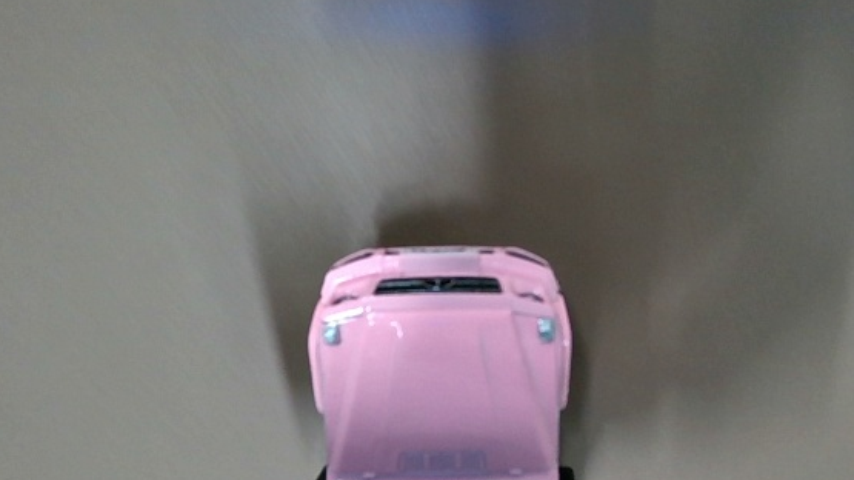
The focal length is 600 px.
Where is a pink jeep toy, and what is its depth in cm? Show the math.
Position in the image: (440, 346)
Endpoints: (325, 421), (559, 411)
Size in pixels = √((559 - 325)² + (421 - 411)²) = 234 px
Actual size ≈ 4.7 cm
Depth = focal length · actual size / size in pixels = 600 · 4.7 / 234 = 12.1 cm
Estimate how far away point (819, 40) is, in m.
0.146
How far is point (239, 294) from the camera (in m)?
0.174
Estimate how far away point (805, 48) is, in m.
0.147
